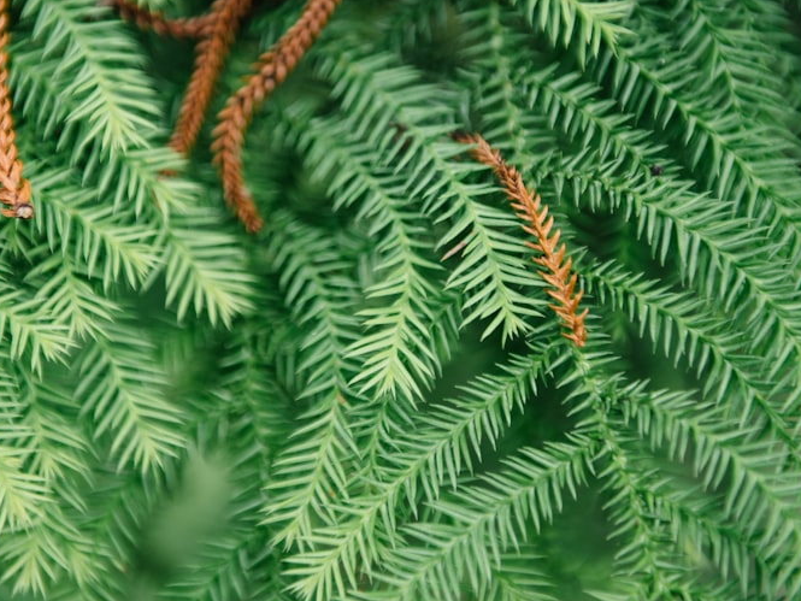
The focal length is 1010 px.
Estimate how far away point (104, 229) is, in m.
0.258
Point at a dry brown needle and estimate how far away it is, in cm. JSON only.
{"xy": [542, 240], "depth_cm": 26.7}
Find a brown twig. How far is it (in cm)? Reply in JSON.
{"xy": [242, 0], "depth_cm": 29.4}
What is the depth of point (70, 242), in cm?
26.9
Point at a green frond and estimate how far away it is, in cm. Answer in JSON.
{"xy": [408, 481], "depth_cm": 26.0}
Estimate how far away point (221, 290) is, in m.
0.255
